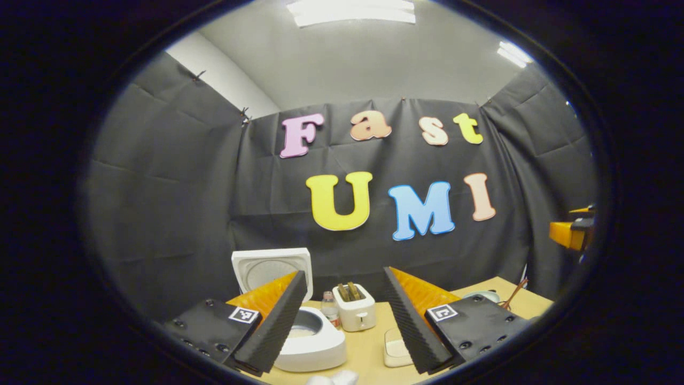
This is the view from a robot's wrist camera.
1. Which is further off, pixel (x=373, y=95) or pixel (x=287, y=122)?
Pixel (x=373, y=95)
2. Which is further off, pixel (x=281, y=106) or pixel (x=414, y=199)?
Pixel (x=281, y=106)
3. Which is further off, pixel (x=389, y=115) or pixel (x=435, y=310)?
Pixel (x=389, y=115)
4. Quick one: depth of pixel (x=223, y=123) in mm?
905 mm
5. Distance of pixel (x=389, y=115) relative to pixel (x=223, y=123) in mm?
1163 mm
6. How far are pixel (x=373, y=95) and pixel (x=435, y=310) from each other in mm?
2835 mm
